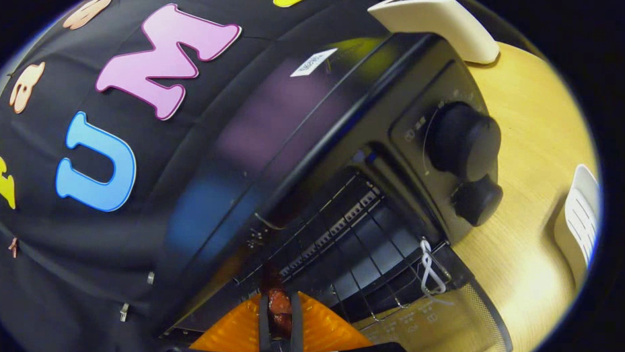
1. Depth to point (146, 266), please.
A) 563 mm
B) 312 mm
A)
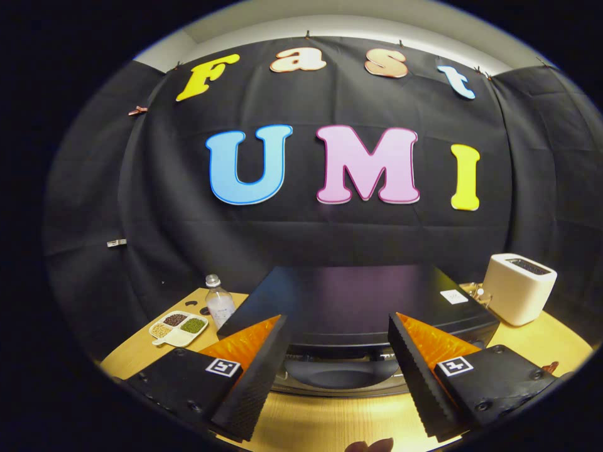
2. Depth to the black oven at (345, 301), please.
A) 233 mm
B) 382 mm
A)
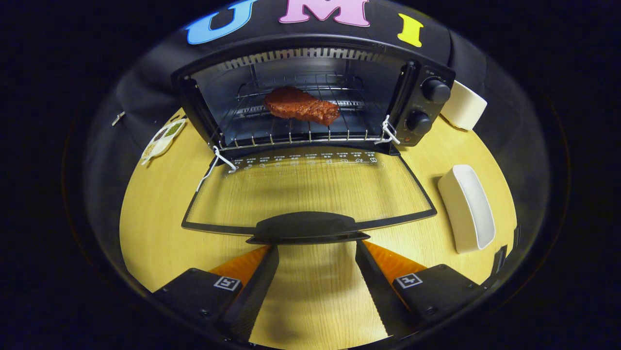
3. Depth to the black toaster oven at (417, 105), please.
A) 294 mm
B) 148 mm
B)
